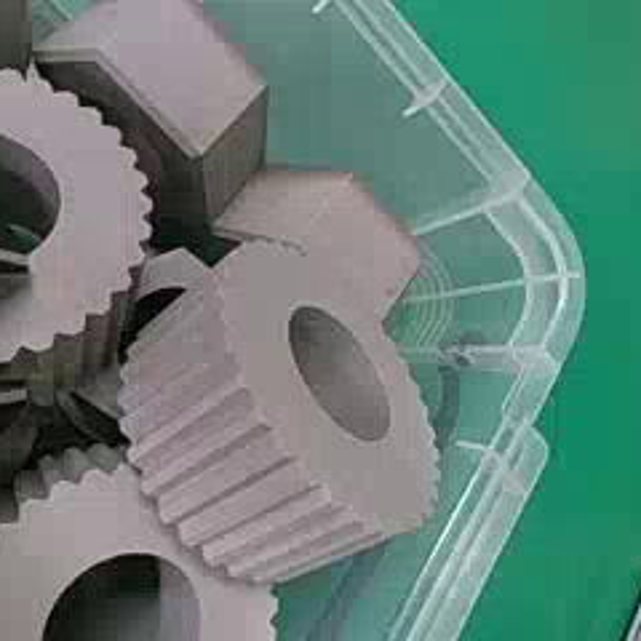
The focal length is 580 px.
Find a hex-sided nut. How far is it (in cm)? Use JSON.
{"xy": [313, 209], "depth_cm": 23.8}
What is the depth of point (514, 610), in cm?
38.0
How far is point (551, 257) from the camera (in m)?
0.221
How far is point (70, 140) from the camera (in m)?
0.166
